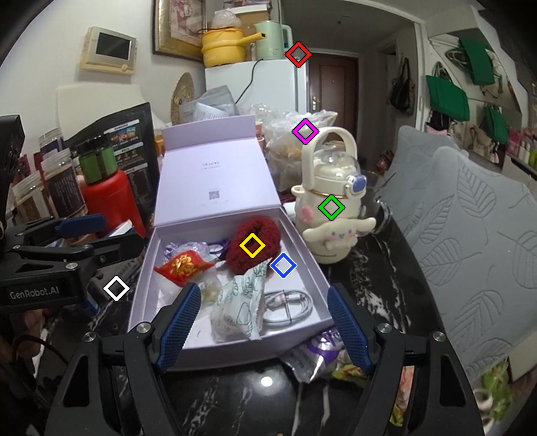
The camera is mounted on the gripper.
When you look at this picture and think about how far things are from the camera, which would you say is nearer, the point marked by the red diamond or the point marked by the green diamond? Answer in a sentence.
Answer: The point marked by the green diamond sits closer.
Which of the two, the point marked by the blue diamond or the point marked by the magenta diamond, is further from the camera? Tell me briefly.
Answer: Probably the point marked by the magenta diamond.
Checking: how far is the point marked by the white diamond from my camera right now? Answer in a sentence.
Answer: The depth is 26.5 cm.
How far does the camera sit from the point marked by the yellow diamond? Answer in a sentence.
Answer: The camera is 29.3 cm from the point marked by the yellow diamond.
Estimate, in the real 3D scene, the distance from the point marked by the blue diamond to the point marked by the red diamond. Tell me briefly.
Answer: Looks like 385.8 cm.
